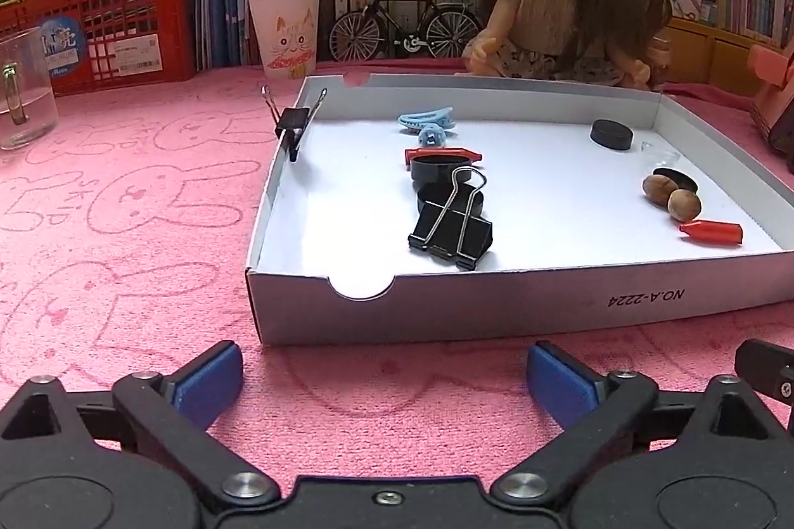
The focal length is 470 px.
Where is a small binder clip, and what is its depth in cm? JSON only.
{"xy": [448, 233], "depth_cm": 20.4}
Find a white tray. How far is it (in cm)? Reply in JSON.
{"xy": [319, 253], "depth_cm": 20.6}
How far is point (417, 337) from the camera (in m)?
0.16
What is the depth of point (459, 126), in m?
0.34
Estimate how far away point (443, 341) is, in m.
0.17
